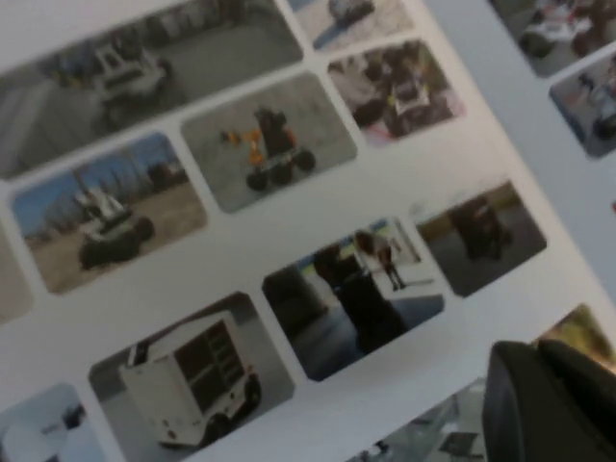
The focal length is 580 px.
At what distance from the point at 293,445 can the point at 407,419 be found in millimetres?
32

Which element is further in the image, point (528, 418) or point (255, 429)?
point (255, 429)

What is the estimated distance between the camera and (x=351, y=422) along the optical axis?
0.510ft

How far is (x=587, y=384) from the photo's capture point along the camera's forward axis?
3.63 inches

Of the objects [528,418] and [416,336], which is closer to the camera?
[528,418]

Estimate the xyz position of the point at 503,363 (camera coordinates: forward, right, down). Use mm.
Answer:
(103, 35, 22)

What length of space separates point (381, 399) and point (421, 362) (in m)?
0.015

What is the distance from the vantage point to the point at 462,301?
169 mm

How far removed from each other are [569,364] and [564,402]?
0.046 ft

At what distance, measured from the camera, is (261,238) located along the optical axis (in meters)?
0.162

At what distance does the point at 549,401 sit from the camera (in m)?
0.086

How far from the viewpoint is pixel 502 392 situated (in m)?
0.101

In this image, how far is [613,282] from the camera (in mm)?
184

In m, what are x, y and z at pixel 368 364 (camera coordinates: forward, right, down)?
(0.159, 0.017, 0.034)

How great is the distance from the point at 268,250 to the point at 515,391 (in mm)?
85

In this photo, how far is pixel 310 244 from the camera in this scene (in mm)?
164

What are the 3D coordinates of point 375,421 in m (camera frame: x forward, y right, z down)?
(0.157, 0.019, 0.049)

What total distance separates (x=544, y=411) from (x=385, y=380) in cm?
7.8

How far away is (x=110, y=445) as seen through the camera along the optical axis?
0.480 feet

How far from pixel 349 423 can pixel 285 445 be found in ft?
0.059
